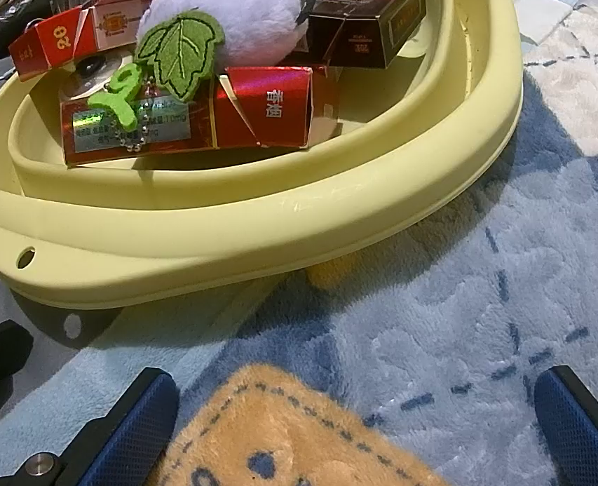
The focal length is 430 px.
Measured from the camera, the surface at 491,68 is 12.1 cm away.
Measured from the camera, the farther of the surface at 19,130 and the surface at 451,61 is the surface at 19,130.
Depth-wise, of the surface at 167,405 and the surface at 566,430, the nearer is the surface at 566,430.
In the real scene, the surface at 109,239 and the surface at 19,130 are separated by 12.4 cm, point to point.
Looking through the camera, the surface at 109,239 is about 10.9 cm away.
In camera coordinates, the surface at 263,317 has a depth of 12.4 cm.
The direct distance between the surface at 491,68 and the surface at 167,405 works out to 13.8 cm.
